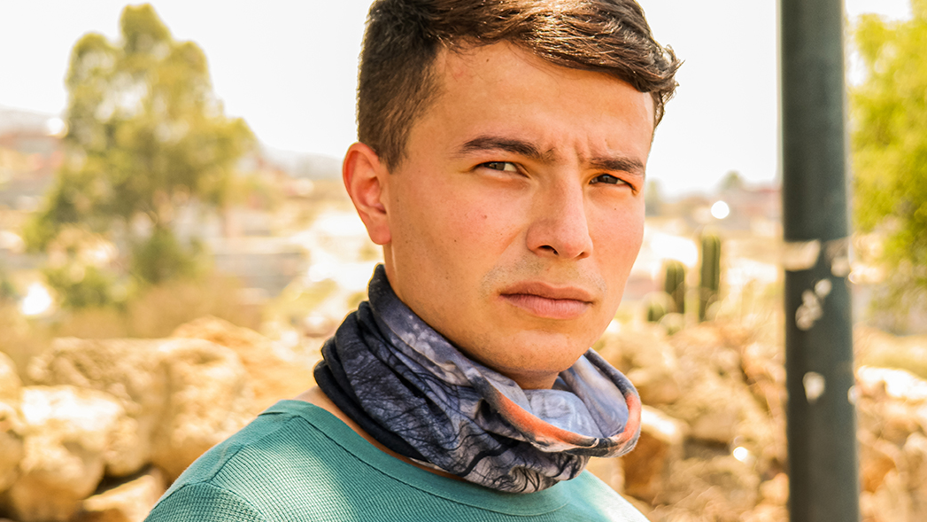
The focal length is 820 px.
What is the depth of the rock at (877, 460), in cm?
476.2
